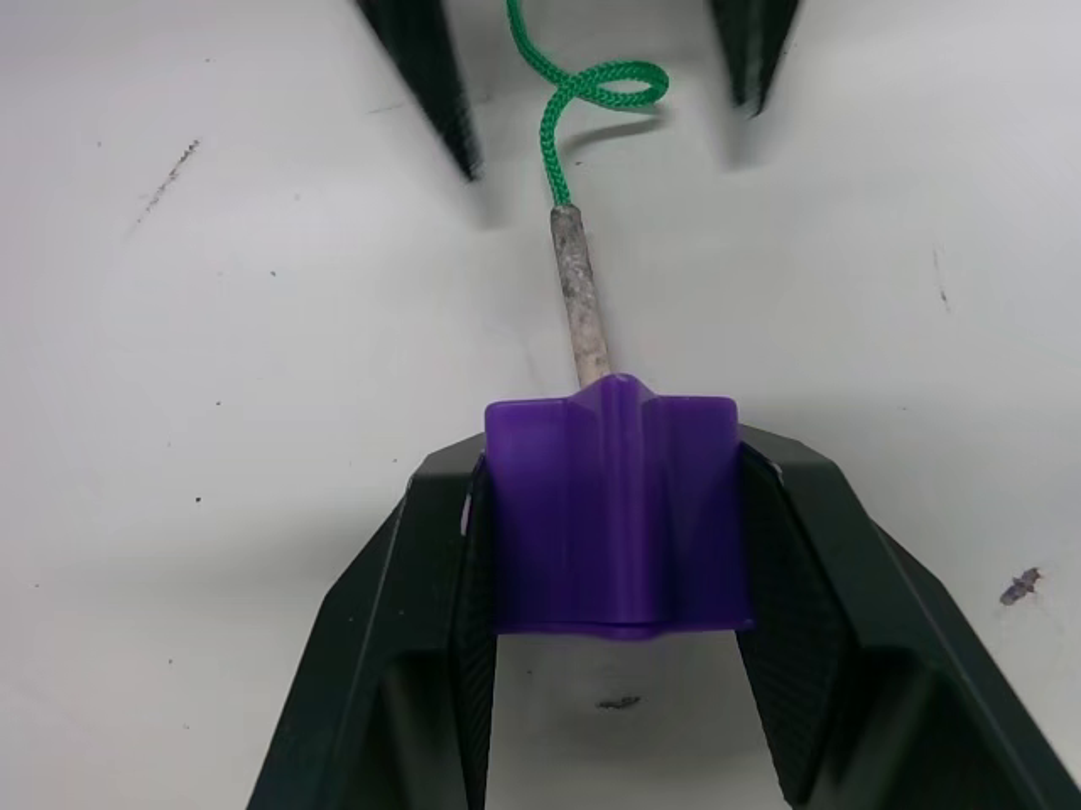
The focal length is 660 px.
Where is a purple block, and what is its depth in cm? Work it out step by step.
Location: (613, 476)
Edges: (609, 377), (625, 638)
Apparent size = √((625 − 609)² + (638 − 377)²) = 261 px
Actual size ≈ 2.9 cm
Depth = focal length × actual size ÷ apparent size = 660 × 2.9 ÷ 261 = 7.3 cm
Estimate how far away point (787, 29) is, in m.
0.091
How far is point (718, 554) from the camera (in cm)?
7.8
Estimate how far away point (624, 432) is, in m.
0.075
